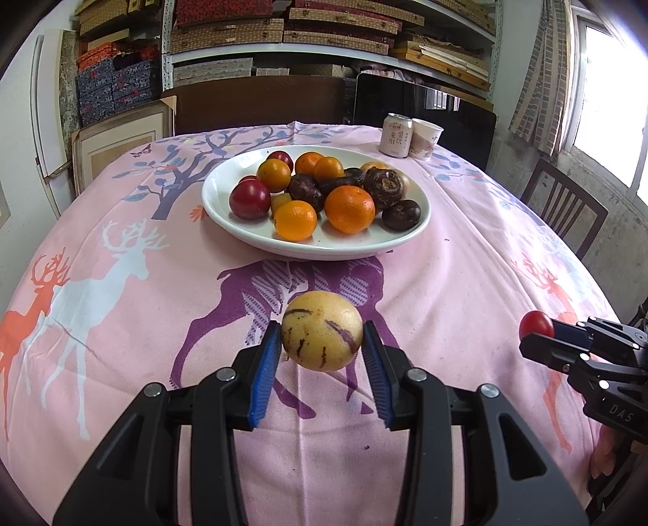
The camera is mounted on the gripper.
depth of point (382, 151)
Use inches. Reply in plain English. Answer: Looking through the camera, point (382, 151) is about 18.9 in away.
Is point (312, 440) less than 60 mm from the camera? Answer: Nope.
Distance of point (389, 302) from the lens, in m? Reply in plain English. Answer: The depth of point (389, 302) is 0.192 m.
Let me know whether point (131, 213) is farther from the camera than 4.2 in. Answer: Yep.
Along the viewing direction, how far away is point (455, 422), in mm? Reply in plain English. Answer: From the lens, point (455, 422) is about 62 mm away.
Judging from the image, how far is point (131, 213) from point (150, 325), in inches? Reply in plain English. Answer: The 3D distance between point (131, 213) and point (150, 325) comes to 7.6 in.
